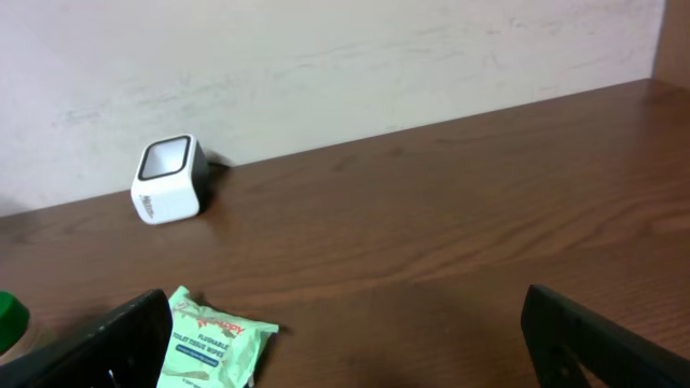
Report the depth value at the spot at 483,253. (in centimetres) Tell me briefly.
33.3 cm from the camera.
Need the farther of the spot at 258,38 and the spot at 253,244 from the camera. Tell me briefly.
I'd go with the spot at 258,38.
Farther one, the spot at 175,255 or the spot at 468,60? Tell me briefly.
I'd go with the spot at 468,60.
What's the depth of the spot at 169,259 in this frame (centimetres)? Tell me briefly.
42.5 cm from the camera.
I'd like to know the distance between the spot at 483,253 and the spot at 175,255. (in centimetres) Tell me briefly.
It's about 35.5 cm.
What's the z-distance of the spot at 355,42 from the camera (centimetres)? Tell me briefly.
Looks like 53.7 cm.
